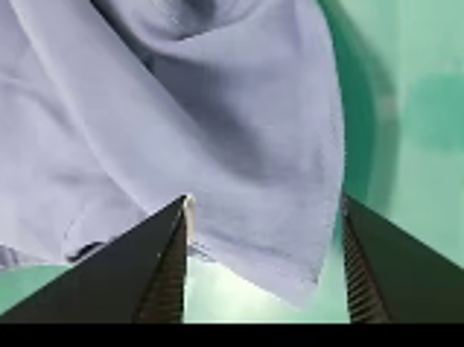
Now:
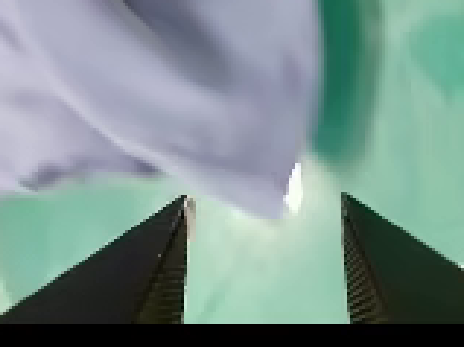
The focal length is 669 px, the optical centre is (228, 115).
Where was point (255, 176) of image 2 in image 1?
[283, 261]
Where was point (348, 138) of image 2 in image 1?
hidden
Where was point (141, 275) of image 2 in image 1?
on the gripper
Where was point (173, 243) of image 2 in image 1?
on the gripper
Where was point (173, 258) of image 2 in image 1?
on the gripper
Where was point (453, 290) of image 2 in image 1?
on the gripper
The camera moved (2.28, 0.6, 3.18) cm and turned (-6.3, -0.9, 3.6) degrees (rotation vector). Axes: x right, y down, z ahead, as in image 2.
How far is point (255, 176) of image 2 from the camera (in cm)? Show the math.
Same point in image 1: (283, 261)
Lens distortion: small
Without the rotation = (283, 261) rotated by (6.3, 0.9, -3.6) degrees = (299, 182)
Disparity in x = 299 − 255 = 44 px
Pixels from centre = 299 − 228 = 71 px
Depth = (focal length × move right − pixels from centre × move ahead) ÷ disparity = (669 × 2.28 − 71 × 3.18) ÷ 44 = (1525.32 − 225.78) ÷ 44 = 1299.54 ÷ 44 = 29.5 cm
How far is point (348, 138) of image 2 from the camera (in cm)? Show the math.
Same point in image 1: hidden, so can't triangulate
Depth ≈ 28.9 cm
